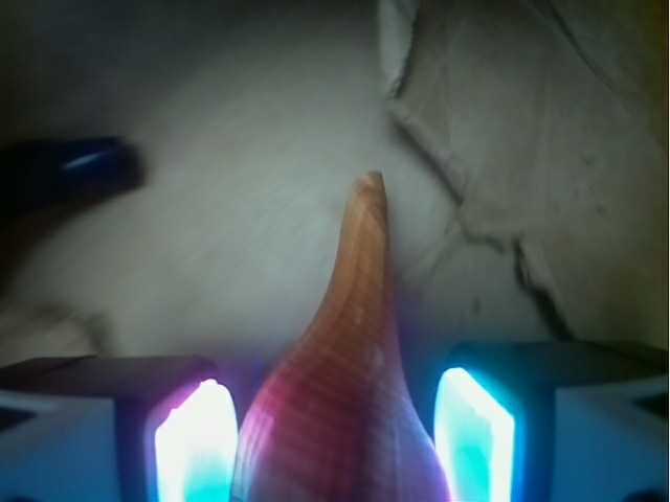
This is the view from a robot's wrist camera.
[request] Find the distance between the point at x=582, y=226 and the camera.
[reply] 81 mm
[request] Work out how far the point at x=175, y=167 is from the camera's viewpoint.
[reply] 92 mm
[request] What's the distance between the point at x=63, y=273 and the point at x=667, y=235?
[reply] 161 mm
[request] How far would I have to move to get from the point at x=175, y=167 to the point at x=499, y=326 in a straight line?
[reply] 92 mm
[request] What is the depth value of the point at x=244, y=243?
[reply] 91 mm
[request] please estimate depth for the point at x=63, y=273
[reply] 94 mm
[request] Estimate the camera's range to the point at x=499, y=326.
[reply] 81 mm
